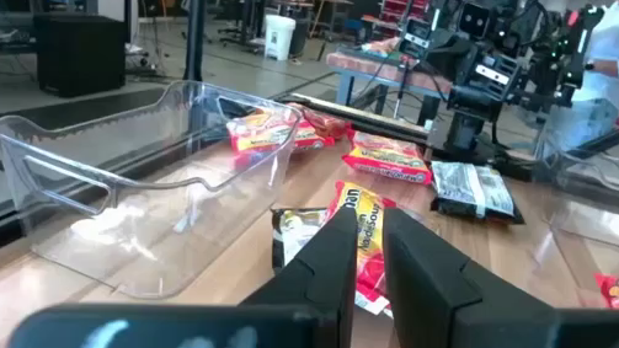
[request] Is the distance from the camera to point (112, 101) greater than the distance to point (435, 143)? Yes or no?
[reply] yes
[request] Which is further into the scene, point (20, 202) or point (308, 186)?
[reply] point (308, 186)
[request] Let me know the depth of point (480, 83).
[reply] approx. 21.8 inches
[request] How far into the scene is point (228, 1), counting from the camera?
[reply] approx. 213.3 inches
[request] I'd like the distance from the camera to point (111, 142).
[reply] approx. 17.1 inches
